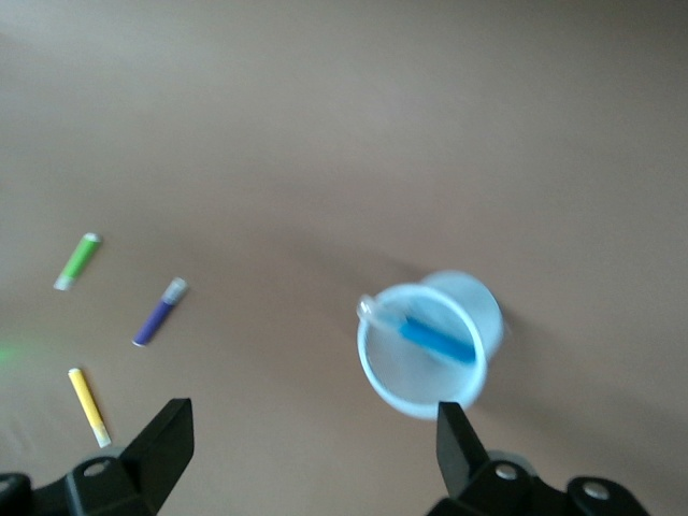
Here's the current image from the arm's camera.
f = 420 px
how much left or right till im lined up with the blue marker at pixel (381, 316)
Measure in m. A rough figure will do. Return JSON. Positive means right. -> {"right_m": 0.04}
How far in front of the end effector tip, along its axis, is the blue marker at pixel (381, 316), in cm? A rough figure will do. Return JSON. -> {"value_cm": 13}
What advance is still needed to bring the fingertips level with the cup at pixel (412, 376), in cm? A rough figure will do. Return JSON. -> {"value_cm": 16}
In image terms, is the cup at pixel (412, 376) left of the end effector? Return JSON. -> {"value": false}
